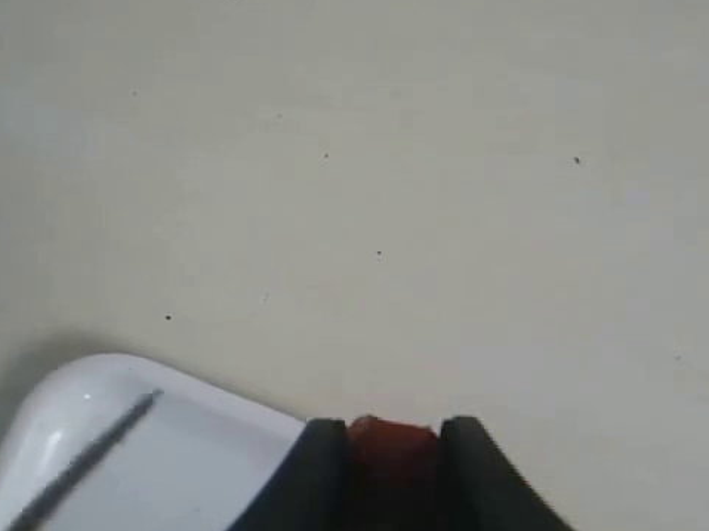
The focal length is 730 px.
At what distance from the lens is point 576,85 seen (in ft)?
0.80

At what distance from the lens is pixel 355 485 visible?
11.1 cm

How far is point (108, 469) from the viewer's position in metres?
0.23

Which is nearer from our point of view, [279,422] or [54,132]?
[279,422]

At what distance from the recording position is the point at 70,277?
0.25 m

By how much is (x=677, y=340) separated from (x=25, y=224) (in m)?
0.22

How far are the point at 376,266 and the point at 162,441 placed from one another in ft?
0.29

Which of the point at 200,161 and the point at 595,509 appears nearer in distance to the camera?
the point at 595,509

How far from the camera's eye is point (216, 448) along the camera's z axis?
231 millimetres

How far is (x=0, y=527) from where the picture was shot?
0.752 feet

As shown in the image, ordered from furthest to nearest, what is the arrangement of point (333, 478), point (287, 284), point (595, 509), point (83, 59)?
1. point (83, 59)
2. point (287, 284)
3. point (595, 509)
4. point (333, 478)

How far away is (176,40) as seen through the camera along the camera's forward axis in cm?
26.2

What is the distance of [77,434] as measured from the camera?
0.770ft

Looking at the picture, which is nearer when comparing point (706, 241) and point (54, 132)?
point (706, 241)

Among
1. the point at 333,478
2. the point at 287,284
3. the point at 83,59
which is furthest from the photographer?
the point at 83,59

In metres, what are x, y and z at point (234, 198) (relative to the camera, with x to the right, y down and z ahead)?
(-0.040, -0.022, 0.248)

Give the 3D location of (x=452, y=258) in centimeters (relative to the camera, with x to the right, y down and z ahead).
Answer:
(3.2, -0.2, 23.6)

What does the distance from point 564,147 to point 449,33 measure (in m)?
0.06

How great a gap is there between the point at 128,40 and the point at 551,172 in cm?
15.5

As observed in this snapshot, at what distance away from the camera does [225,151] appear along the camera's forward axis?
252 millimetres

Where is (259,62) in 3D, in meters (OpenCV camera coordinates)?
(-0.033, -0.071, 0.257)

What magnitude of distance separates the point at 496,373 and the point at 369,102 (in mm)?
101

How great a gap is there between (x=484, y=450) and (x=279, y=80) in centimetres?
18.3
